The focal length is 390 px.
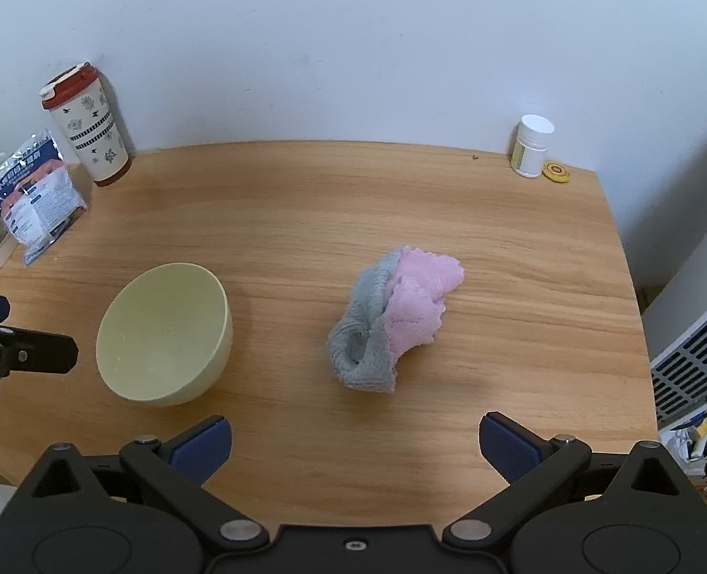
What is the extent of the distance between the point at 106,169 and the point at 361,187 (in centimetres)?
36.5

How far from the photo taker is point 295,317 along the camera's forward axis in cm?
33.1

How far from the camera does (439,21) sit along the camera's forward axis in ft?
1.04

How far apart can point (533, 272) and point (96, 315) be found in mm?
438

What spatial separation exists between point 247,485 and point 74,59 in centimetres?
57.0

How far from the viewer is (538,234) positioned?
1.184 ft

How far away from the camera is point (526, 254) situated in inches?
13.75

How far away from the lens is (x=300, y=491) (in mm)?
246

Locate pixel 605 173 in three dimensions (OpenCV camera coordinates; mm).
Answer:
(317, -152, 411)

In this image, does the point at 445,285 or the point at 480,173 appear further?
the point at 480,173

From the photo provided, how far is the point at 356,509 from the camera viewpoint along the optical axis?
23.6 cm

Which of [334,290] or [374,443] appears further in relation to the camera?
[334,290]

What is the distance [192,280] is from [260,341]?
7.7cm

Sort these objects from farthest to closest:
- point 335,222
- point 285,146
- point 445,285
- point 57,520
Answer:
point 285,146 > point 335,222 > point 445,285 > point 57,520

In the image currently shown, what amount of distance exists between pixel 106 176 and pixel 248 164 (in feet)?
0.73

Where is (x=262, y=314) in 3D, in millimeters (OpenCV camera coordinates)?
(-79, 23, 336)

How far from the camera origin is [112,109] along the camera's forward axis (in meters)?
0.45

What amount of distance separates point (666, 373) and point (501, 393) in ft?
0.97

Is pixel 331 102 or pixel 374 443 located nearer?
pixel 374 443

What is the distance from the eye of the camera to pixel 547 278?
0.33 m

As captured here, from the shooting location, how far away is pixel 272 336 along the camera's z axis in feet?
1.06

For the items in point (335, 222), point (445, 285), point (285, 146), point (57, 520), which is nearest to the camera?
point (57, 520)

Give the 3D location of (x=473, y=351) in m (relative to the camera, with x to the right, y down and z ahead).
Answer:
(0.094, 0.050, 0.299)
